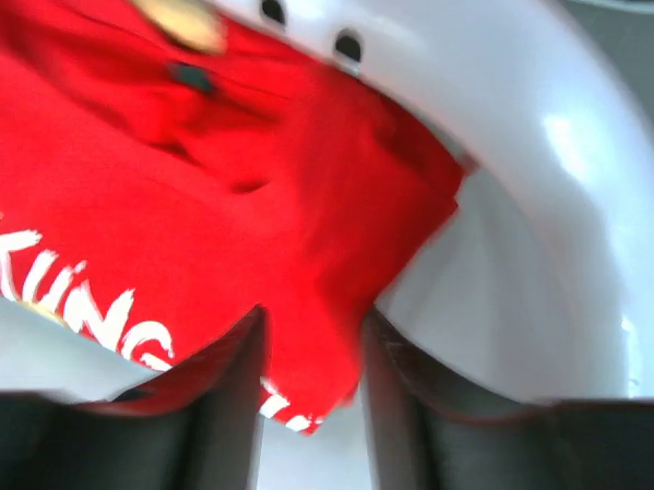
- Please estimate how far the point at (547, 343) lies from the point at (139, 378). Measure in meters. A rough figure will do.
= 0.27
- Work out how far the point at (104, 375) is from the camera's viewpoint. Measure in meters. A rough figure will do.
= 0.31
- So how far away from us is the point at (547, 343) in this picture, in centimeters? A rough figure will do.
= 23
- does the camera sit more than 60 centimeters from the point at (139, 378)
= No
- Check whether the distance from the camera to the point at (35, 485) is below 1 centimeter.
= No
